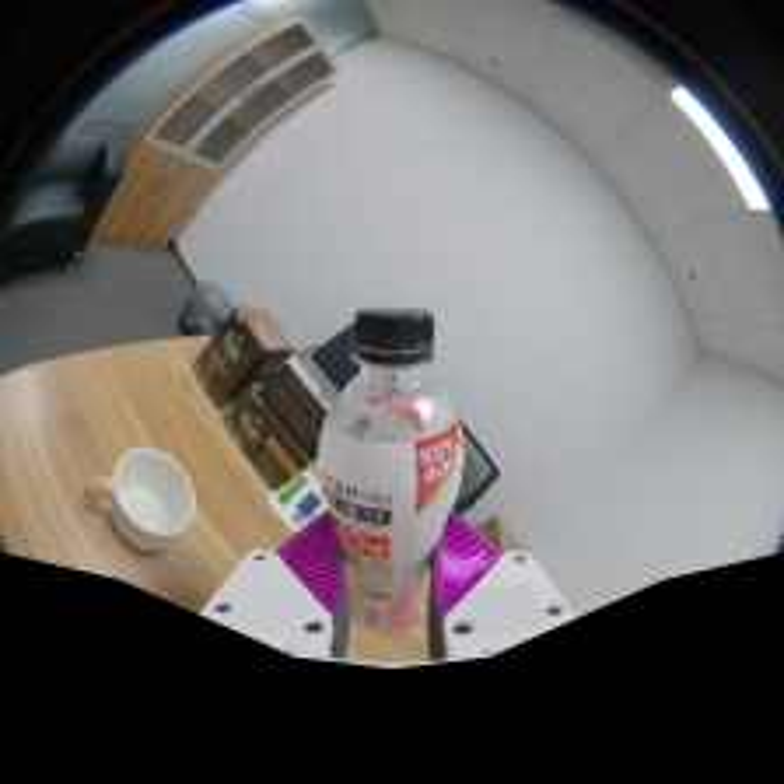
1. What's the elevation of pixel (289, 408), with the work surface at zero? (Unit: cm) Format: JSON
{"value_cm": 12.5}
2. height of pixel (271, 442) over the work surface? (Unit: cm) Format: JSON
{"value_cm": 6.4}
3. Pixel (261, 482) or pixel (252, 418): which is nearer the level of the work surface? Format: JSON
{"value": "pixel (261, 482)"}
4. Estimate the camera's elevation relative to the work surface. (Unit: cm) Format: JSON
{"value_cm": 35.2}
